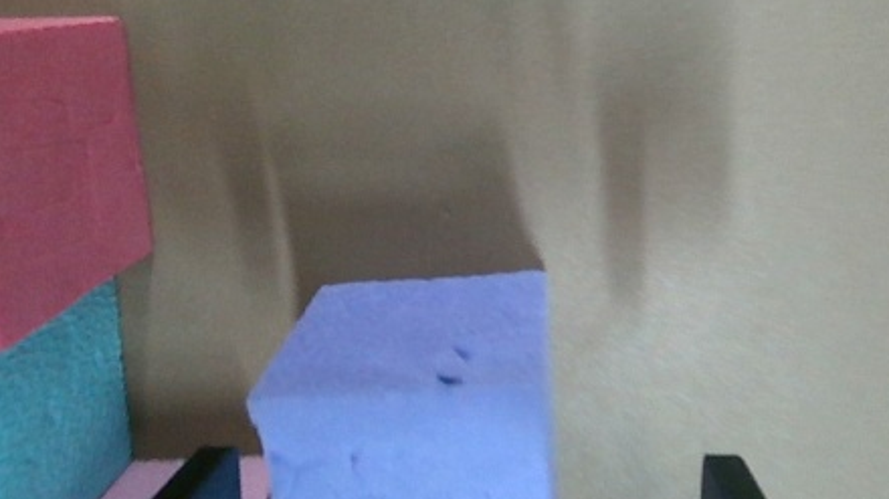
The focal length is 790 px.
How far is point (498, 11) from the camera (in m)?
0.18
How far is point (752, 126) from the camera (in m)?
0.19
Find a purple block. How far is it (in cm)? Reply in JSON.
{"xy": [401, 411], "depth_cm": 14.1}
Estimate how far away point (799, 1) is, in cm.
18.3
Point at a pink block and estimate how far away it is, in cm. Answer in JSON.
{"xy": [5, 164], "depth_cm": 14.8}
